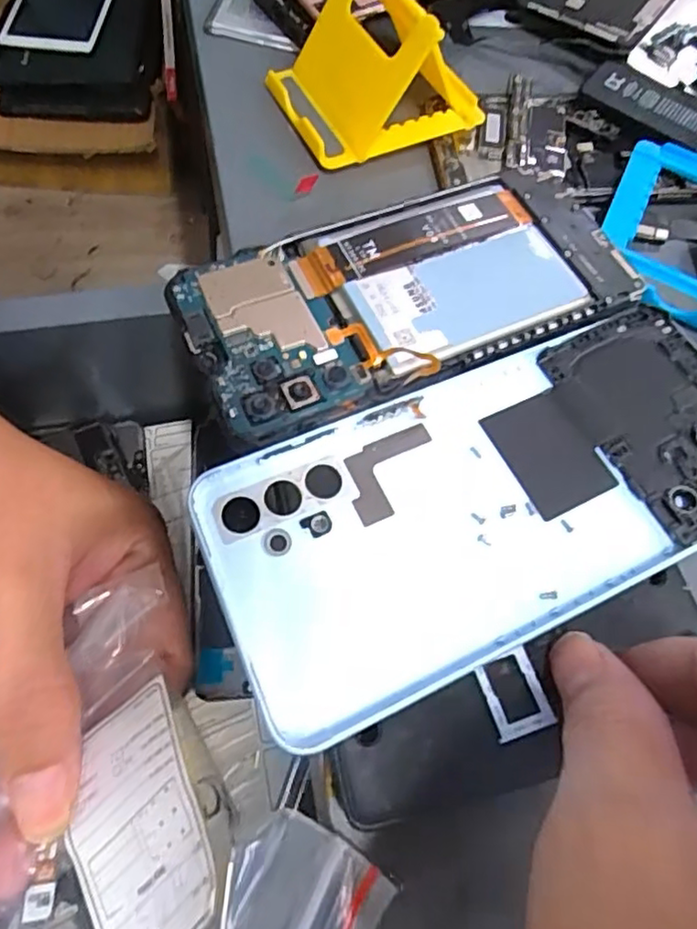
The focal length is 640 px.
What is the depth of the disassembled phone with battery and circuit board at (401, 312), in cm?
22.3
